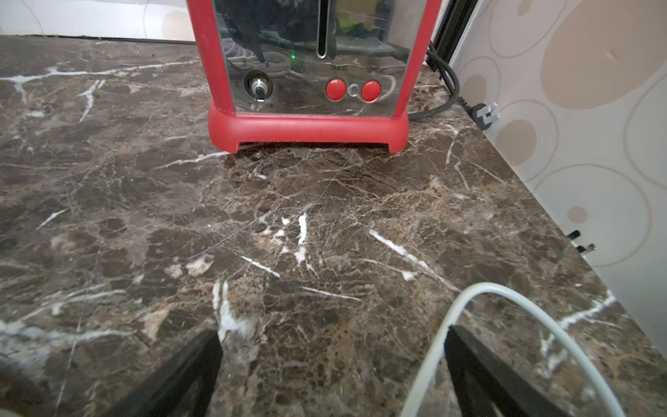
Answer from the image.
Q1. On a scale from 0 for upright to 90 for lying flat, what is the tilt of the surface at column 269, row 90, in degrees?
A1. 8

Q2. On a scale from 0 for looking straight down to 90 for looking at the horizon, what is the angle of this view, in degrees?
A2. 37

